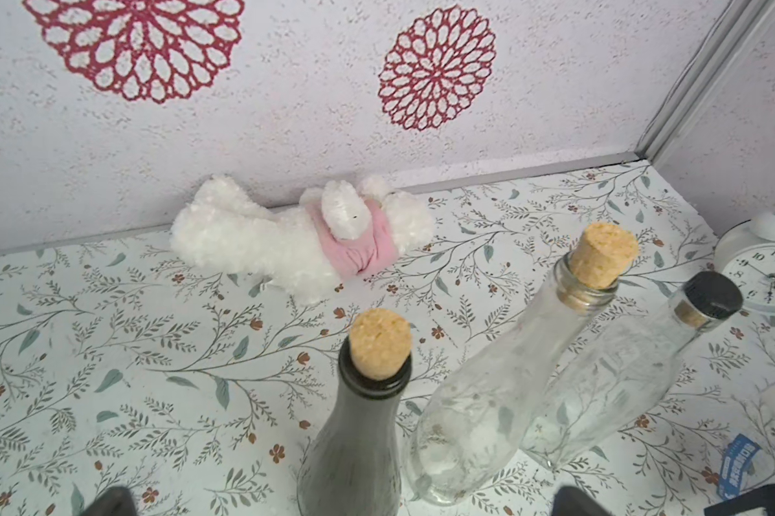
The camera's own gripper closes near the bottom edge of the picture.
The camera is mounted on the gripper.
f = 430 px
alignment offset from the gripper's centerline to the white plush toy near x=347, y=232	Left by 0.1 inches, down by 3.8 inches.
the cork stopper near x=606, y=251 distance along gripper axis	4.0 inches.
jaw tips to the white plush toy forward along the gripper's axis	14.3 inches.
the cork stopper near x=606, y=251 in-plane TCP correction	Right by 4.3 inches, up by 0.3 inches.
